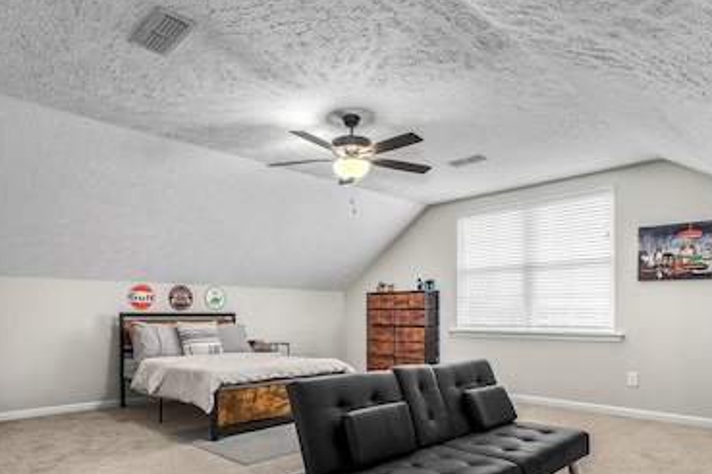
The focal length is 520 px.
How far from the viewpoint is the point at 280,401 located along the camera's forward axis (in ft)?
15.5

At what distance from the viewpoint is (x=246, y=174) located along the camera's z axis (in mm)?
5433

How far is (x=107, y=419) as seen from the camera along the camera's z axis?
5.07 m

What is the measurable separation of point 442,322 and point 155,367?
3.79 meters

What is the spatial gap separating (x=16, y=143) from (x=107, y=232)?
4.59 feet

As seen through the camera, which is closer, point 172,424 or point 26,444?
point 26,444

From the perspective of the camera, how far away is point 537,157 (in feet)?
17.3

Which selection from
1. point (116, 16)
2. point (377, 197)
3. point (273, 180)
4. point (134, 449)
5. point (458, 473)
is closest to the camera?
point (458, 473)

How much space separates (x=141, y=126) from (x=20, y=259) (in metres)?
2.18

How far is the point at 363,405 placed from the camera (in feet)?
8.41

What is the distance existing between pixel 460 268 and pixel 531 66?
3.86 m

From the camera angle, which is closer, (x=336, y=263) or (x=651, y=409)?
(x=651, y=409)

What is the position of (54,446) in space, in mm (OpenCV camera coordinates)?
(-2511, 1746, 3985)

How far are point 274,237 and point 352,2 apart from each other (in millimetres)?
4141

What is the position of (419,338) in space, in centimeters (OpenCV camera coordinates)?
(85, 140, 689)

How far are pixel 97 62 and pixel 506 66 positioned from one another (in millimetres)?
2523

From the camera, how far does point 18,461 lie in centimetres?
355

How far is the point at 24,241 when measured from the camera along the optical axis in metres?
4.99

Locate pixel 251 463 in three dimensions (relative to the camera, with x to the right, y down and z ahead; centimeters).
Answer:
(-76, 167, 355)

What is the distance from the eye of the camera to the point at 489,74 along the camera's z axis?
11.6 feet

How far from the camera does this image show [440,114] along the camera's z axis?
4204mm

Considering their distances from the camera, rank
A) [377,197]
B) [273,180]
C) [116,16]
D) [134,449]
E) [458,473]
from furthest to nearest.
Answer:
1. [377,197]
2. [273,180]
3. [134,449]
4. [116,16]
5. [458,473]

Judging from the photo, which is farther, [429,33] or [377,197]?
[377,197]
